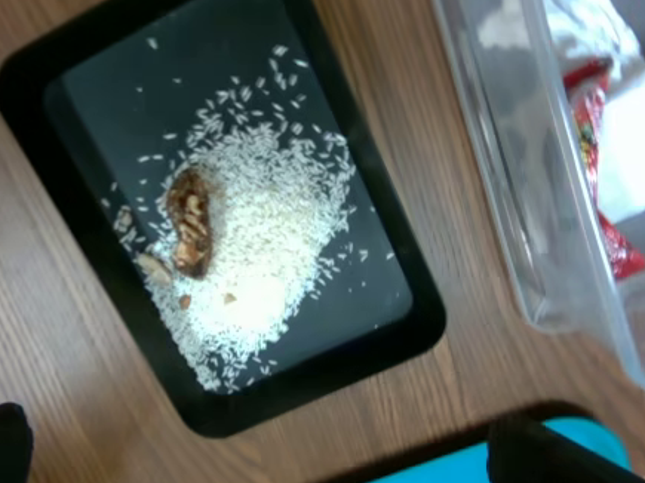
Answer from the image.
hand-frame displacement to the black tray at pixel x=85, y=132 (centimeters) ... left by 11.7, then up by 0.9, then forward by 24.8
